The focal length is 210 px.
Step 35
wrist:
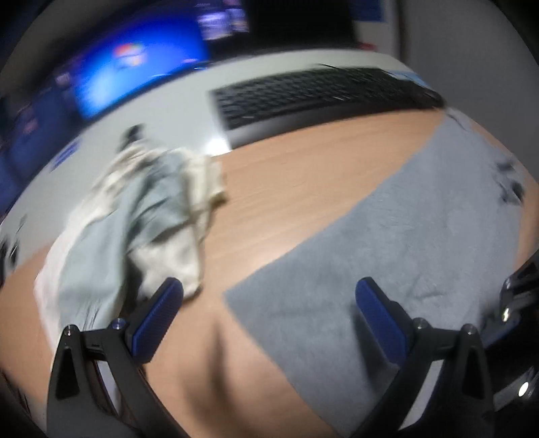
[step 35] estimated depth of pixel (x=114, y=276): 13.8 centimeters
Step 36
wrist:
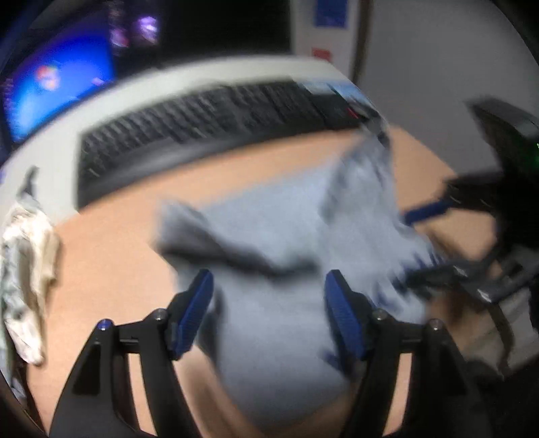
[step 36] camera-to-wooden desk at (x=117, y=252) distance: 17.3 centimeters
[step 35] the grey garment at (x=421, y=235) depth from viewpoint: 16.3 centimeters
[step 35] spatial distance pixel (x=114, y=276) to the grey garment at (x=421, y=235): 27.9 centimeters
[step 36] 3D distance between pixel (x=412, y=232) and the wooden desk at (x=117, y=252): 30.6 centimeters
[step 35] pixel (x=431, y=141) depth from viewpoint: 25.0 centimeters
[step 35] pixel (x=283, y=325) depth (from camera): 14.3 centimeters
